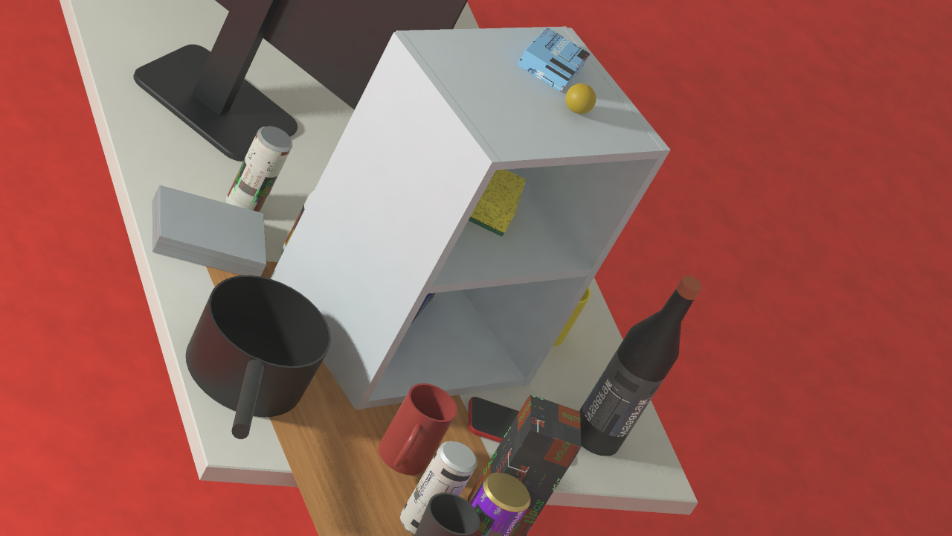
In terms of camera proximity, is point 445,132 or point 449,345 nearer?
point 445,132

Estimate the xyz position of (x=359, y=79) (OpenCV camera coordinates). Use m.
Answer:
(-0.166, -0.269, 3.669)

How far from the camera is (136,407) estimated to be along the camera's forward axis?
4.230 meters

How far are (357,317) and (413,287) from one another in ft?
0.423

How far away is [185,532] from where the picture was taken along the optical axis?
406.3 centimetres

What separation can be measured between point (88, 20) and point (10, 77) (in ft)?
3.093

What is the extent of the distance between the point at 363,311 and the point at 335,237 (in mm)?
110

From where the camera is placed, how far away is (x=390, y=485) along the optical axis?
3356 millimetres

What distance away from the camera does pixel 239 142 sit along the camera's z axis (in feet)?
12.343

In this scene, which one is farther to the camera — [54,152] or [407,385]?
[54,152]

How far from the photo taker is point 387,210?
3353 millimetres

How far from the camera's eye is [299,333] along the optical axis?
11.273ft

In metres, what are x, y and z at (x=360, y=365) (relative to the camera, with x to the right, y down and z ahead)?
(-0.154, 0.130, 3.424)

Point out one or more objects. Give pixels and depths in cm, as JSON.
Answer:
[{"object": "can", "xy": [439, 480], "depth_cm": 324.2}, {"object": "box", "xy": [536, 452], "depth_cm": 325.9}]

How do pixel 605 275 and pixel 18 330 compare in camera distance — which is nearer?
pixel 18 330

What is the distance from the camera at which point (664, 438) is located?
12.069ft

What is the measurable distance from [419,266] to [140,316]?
1.205 metres

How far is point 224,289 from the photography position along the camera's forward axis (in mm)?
3385
